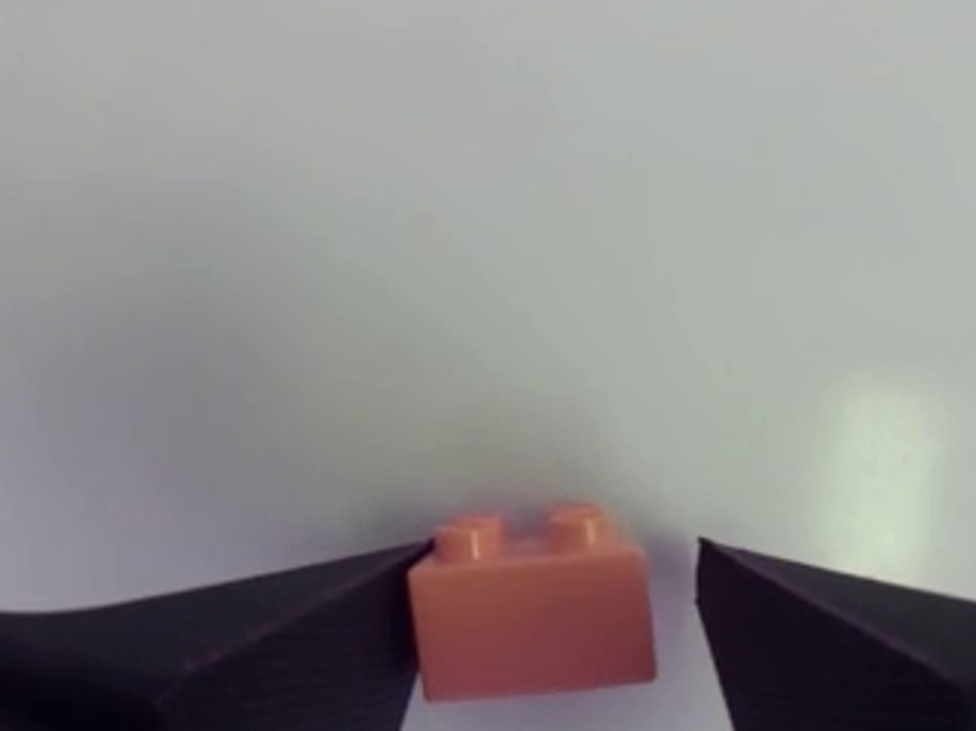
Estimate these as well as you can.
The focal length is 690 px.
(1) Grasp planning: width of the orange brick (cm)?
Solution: 3.6
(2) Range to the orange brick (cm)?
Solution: 9.8
